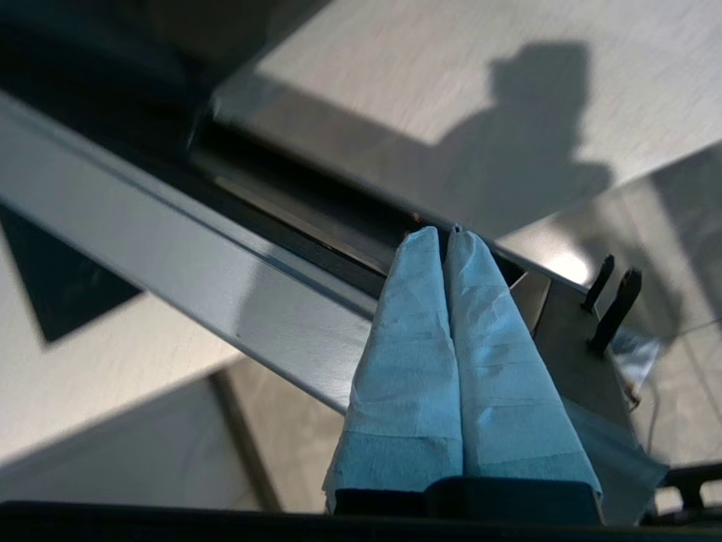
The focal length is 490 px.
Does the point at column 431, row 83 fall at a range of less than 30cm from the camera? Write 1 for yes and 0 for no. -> 0
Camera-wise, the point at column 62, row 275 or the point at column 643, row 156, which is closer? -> the point at column 643, row 156
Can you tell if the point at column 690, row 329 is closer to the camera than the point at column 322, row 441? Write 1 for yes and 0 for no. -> 1
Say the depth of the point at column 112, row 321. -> I'd say 54.6cm.
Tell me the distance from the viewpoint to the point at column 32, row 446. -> Estimated at 61.4cm.
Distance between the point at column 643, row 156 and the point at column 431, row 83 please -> ~17.0cm
